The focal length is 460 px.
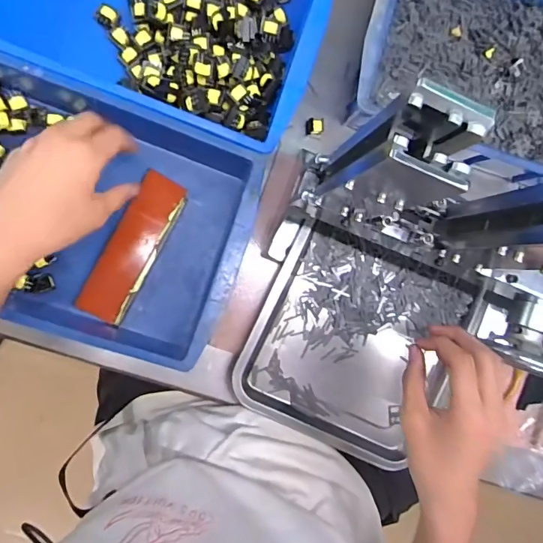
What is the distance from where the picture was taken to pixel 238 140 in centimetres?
47.7

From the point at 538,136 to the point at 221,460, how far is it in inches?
21.05

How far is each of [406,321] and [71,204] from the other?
40.9cm

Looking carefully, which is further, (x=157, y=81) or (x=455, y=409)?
(x=157, y=81)

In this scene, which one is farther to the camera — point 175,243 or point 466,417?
point 175,243

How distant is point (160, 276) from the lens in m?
0.534

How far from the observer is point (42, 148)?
0.347 m

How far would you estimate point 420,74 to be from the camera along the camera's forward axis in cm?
54.6

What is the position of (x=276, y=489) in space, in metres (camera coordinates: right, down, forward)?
(0.005, 0.232, 0.484)

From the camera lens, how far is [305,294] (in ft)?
1.828

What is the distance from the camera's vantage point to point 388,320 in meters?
0.574

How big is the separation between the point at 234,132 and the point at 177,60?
0.097 meters

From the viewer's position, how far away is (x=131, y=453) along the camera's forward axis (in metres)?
0.484

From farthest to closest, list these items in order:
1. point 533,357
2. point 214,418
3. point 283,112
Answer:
point 214,418 → point 283,112 → point 533,357

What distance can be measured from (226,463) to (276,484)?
59 millimetres

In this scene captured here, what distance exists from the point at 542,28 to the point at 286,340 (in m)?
0.502

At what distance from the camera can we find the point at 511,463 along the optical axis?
1.922ft

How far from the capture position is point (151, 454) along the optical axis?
1.562ft

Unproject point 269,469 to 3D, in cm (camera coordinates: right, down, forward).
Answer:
(-0.2, 21.2, 48.8)

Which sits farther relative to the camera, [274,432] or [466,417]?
[274,432]

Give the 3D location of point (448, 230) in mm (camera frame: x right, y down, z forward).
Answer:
(160, -37, 412)

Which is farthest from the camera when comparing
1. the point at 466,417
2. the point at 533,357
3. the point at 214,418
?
the point at 214,418

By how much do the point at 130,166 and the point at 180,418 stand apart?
301 millimetres
